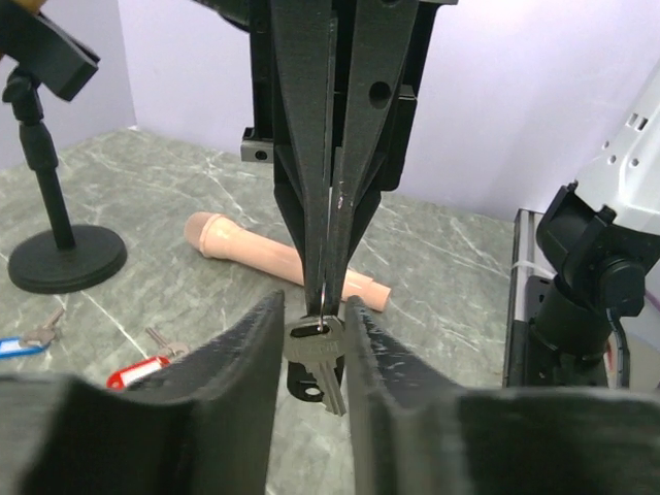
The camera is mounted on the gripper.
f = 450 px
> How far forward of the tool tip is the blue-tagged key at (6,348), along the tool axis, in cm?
approximately 8.4 centimetres
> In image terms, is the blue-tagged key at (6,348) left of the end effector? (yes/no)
yes
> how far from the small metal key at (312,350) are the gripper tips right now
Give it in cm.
approximately 1.9 centimetres
